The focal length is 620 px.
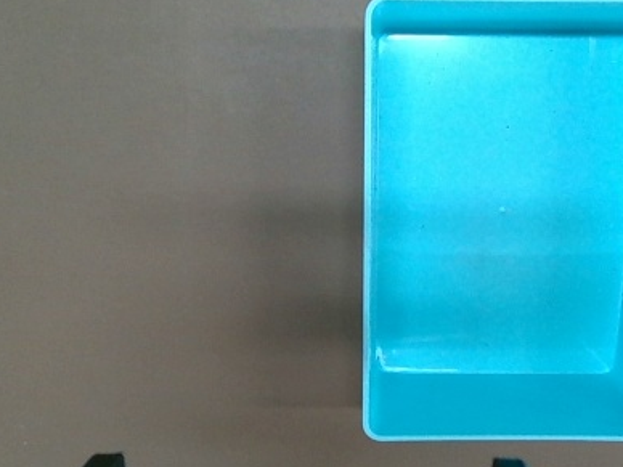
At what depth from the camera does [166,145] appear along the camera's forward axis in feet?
1.745

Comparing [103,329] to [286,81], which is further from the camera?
[103,329]

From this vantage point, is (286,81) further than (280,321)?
No

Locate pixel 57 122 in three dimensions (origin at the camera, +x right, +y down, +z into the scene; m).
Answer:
(-0.212, -0.092, 0.536)

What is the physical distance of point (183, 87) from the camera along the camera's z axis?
0.521 metres

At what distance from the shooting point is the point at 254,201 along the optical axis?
0.536m

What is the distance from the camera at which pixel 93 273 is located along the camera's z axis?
561mm

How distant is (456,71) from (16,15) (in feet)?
1.175

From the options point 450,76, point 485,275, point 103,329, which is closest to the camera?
point 450,76

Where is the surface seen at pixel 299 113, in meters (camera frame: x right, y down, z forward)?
(-0.009, -0.099, 0.517)

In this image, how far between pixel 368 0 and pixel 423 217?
0.181m

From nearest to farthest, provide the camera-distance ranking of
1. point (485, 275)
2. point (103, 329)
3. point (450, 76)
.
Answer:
point (450, 76) < point (485, 275) < point (103, 329)

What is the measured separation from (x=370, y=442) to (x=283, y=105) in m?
0.317

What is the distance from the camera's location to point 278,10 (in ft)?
1.646

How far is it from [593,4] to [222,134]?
0.297 metres

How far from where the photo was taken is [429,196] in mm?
523

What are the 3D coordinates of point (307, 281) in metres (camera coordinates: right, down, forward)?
(-0.003, 0.042, 0.547)

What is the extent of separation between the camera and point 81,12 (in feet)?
1.689

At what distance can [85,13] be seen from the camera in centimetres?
51.5

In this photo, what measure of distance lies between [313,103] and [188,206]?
13.8 cm

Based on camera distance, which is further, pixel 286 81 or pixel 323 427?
pixel 323 427

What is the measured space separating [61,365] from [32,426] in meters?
0.072

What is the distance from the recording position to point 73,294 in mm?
567
